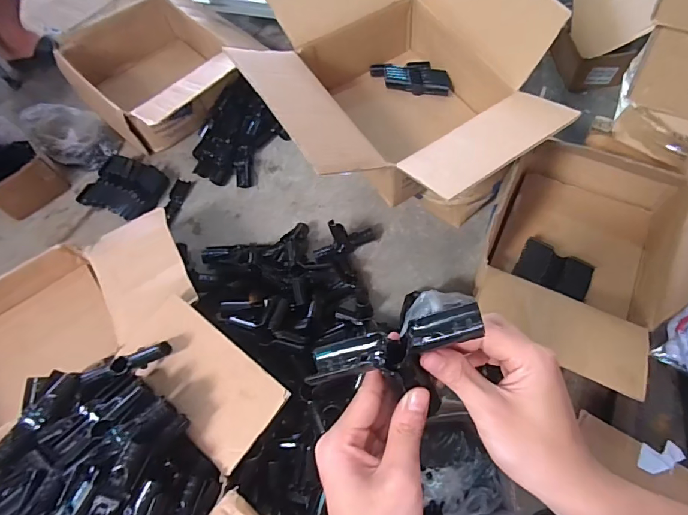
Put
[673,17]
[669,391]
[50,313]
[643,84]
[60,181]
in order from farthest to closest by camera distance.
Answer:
[60,181] > [50,313] > [669,391] > [643,84] > [673,17]

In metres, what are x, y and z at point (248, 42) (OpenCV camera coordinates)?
(-0.239, -0.557, 1.159)

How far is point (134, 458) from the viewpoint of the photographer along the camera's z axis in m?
0.573

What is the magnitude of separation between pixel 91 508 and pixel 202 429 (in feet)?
0.472

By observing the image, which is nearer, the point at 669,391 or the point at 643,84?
the point at 643,84

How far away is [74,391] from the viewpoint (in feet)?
2.246

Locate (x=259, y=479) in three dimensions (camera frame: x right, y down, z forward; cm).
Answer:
(-12.3, 33.5, 67.5)

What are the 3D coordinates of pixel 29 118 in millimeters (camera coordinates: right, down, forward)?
(-723, -325, 1110)

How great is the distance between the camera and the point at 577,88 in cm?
101.9

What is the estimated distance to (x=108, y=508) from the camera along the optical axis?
553mm

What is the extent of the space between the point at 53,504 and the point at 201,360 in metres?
0.227

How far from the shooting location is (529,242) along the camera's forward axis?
2.559 feet

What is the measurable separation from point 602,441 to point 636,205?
1.547 feet

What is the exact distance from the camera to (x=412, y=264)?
887 millimetres

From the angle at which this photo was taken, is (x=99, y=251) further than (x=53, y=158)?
No

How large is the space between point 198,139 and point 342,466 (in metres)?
0.978

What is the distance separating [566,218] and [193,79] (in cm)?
83.6

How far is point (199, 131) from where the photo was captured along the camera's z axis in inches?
42.63

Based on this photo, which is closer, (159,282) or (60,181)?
(159,282)

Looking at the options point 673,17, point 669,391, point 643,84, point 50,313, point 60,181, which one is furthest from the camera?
point 60,181

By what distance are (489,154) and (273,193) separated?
0.528 meters

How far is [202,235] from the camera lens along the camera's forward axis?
38.92 inches

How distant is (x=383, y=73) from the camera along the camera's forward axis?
90.0 cm
